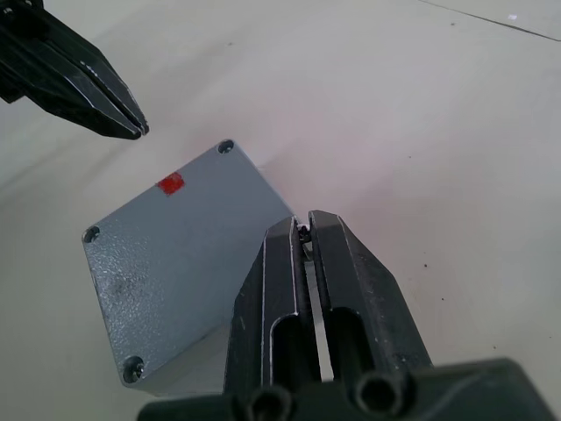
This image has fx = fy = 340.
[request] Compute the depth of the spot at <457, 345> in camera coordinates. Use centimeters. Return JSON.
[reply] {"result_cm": 12.8}
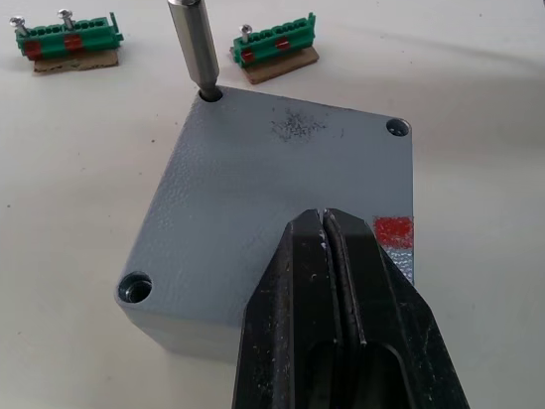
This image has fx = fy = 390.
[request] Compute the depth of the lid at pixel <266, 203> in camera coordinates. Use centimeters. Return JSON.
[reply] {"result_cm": 10.8}
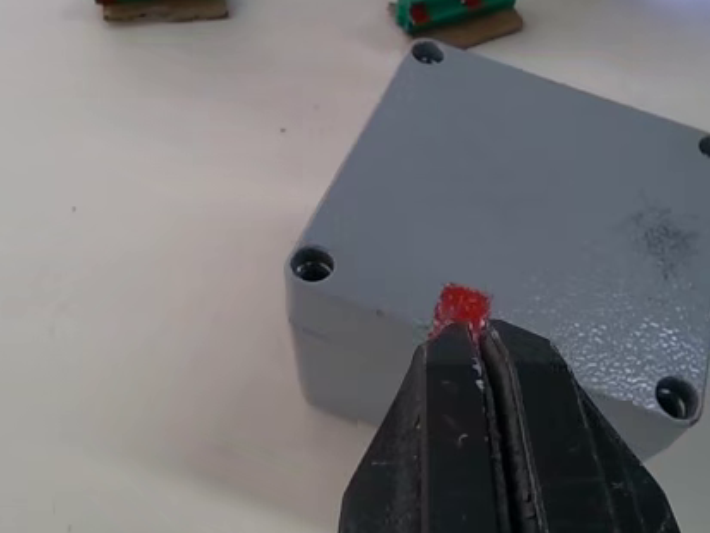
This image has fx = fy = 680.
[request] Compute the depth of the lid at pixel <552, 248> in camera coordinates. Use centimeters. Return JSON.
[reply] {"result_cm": 12.8}
